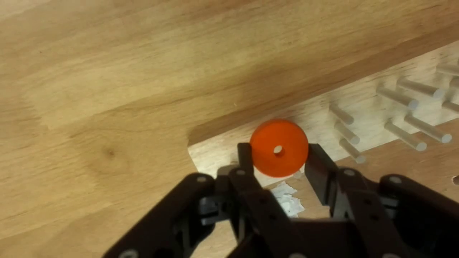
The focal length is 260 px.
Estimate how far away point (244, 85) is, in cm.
18.8
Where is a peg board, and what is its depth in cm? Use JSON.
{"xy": [368, 106], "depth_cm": 18.4}
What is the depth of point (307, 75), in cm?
18.6
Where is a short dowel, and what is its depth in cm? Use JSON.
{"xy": [416, 144], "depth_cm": 16.0}
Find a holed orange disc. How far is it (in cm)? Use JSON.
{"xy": [278, 139], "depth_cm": 16.2}
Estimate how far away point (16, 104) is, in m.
0.191
